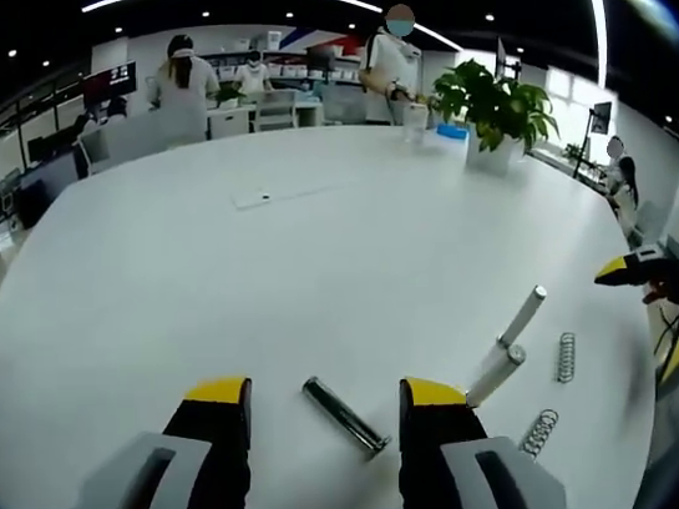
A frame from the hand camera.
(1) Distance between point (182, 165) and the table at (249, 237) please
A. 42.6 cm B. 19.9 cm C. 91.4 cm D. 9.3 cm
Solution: A
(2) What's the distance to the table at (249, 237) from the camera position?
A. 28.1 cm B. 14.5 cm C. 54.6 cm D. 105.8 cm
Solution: A
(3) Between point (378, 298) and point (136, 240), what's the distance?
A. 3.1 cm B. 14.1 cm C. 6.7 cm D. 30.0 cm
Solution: D
